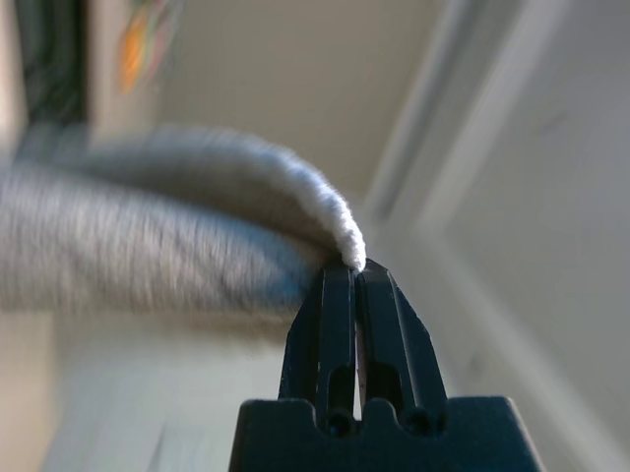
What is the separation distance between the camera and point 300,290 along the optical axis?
0.115 metres

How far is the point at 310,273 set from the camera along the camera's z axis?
4.56 inches
